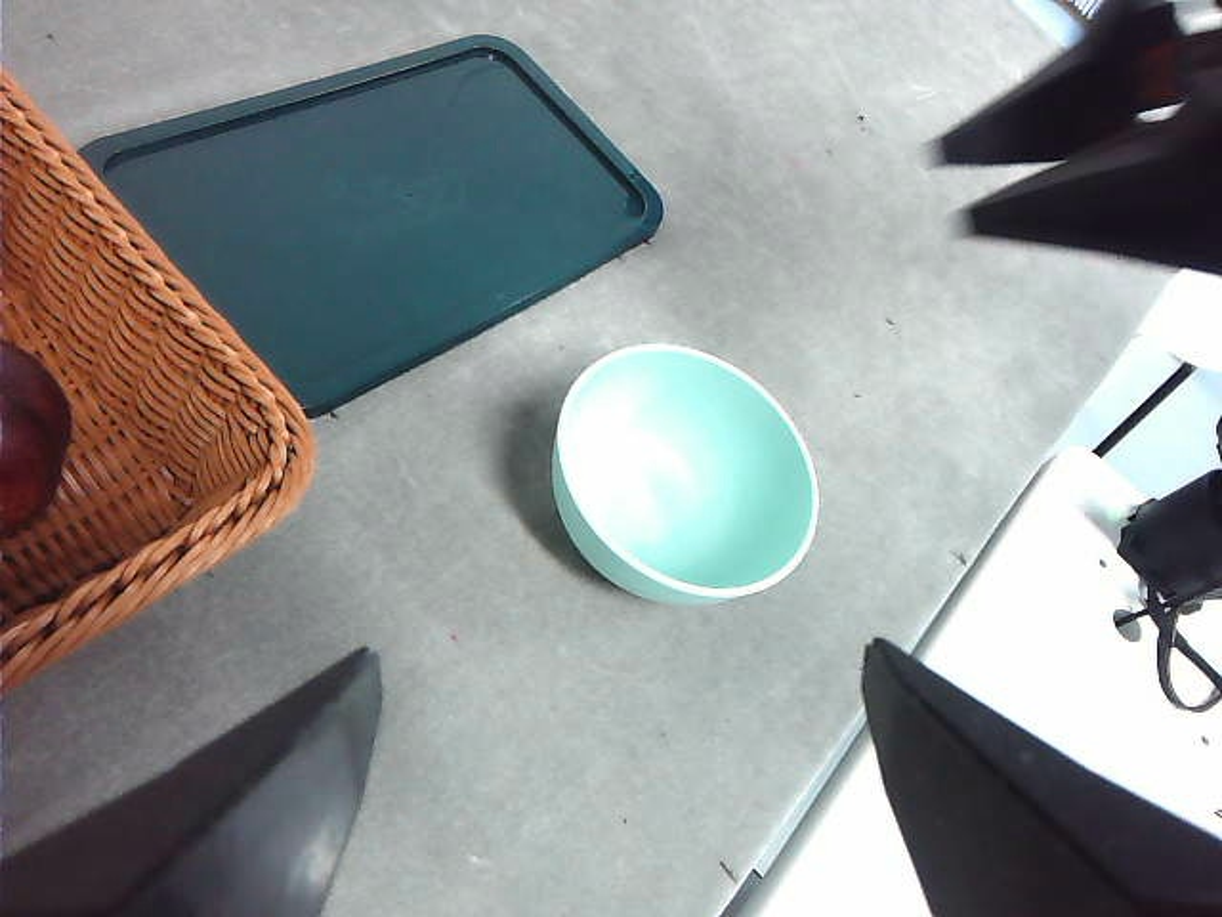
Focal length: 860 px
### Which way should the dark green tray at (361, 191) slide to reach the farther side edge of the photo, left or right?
right

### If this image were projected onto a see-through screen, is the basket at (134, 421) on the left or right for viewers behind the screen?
right

